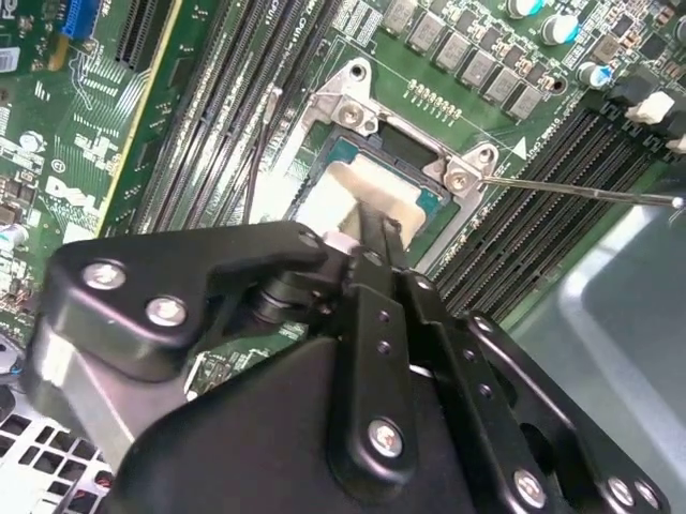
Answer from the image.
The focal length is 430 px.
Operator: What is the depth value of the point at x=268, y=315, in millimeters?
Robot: 107
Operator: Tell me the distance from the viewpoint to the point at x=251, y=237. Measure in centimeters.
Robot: 10.1
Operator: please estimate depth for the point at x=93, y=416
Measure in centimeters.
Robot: 6.3
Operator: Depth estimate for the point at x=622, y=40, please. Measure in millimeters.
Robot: 139
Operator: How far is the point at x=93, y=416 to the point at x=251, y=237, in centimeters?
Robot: 5.0
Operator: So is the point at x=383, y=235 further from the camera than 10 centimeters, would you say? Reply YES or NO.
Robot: YES
